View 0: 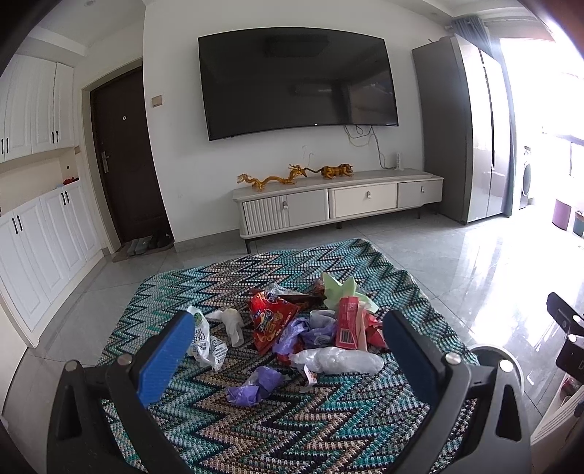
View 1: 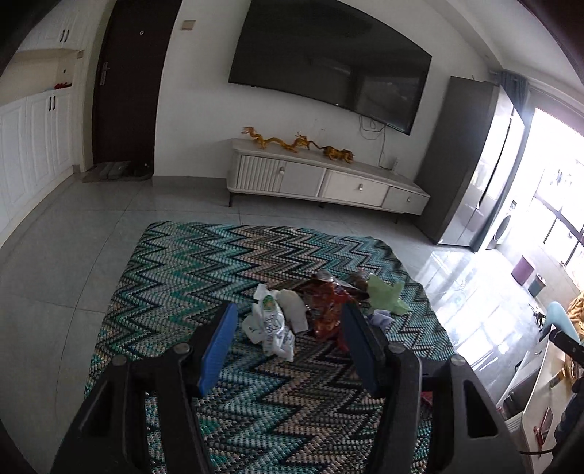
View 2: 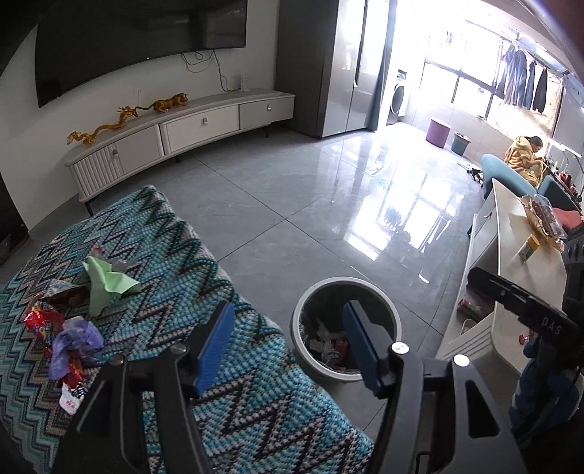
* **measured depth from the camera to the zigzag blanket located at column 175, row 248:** 28 cm
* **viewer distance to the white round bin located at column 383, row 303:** 49 cm
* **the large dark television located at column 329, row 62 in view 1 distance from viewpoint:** 116 cm
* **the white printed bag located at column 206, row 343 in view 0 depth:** 26 cm
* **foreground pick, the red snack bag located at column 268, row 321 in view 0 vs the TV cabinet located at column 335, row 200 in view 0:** The red snack bag
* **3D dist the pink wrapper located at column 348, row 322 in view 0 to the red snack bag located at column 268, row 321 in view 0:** 11 cm
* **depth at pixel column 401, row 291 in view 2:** 83 cm
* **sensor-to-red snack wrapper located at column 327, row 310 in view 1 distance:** 30 cm
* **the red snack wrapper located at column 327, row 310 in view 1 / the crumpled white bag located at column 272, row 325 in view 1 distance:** 9 cm
